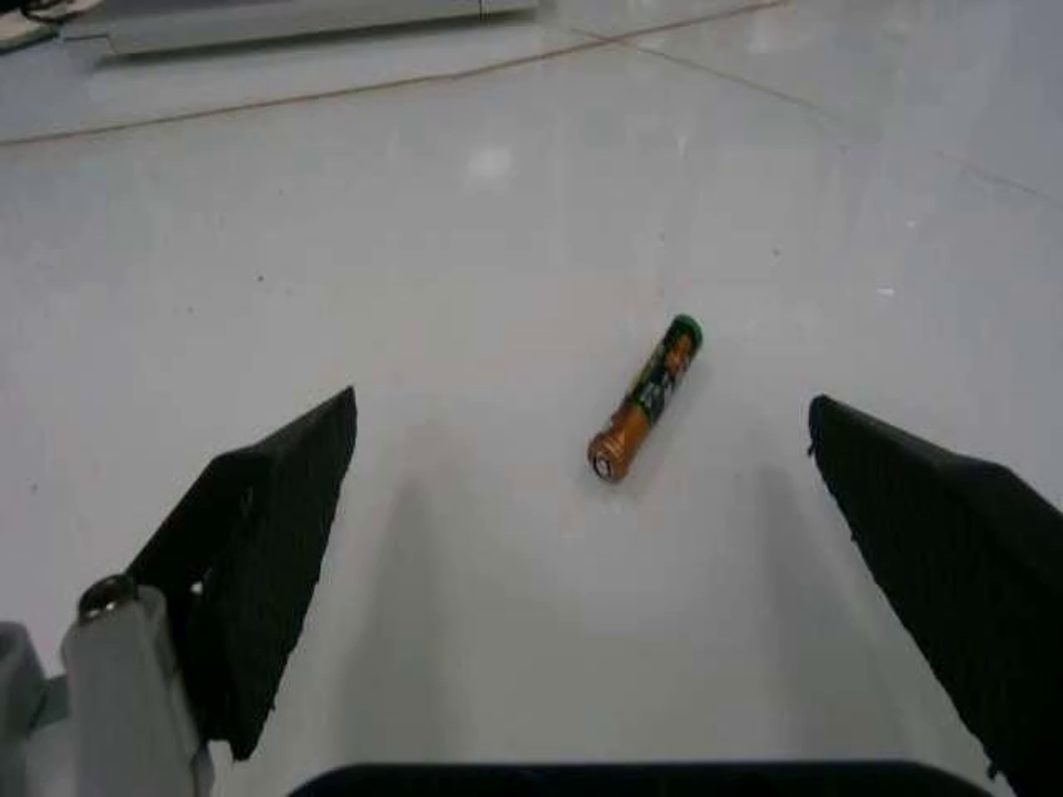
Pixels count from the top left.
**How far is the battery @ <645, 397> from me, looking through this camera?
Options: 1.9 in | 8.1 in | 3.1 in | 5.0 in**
5.0 in

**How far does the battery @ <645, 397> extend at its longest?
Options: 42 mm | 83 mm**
42 mm

